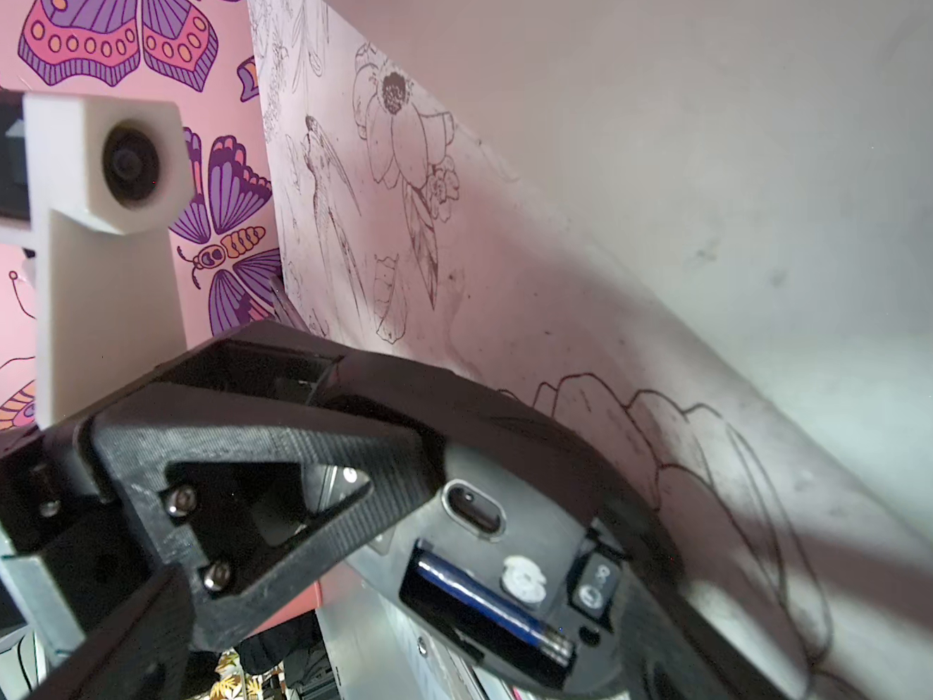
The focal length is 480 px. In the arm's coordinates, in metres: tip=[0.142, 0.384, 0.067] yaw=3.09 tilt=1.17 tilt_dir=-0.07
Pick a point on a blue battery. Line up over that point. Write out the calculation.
Blue battery: pixel (437, 570)
Going straight down, the gripper lands at: (508, 549)
Offset right in the picture: about -0.011 m
Offset up in the picture: about -0.013 m
Picture right, in the arm's axes = (cos(yaw), sin(yaw)) = (cos(3.09), sin(3.09)) = (-0.999, 0.052)
Picture up, in the arm's axes = (-sin(yaw), cos(yaw)) = (-0.052, -0.999)
Move = offset right * picture right + offset up * picture up = -0.011 * (-0.999, 0.052) + (-0.013) * (-0.052, -0.999) = (0.012, 0.012) m
Target = tip + move = (0.142, 0.384) + (0.012, 0.012) = (0.154, 0.396) m
Distance to move = sqrt(0.012^2 + 0.012^2) = 0.017 m
Lined up before the move (within 0.02 m)? 0.017 < 0.02, so yes
